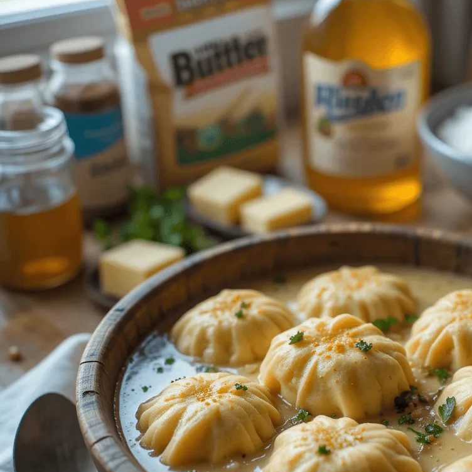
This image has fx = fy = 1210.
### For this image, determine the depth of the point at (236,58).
Somewhere near 84.6 cm.

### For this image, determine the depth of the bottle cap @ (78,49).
Somewhere near 77.6 cm.

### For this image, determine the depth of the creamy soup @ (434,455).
Somewhere near 56.5 cm.

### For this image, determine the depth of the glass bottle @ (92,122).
Somewhere near 79.8 cm.

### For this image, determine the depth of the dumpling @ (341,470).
Somewhere near 53.3 cm.

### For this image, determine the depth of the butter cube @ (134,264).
Somewhere near 72.4 cm.

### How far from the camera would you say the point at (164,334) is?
Close to 64.3 cm.

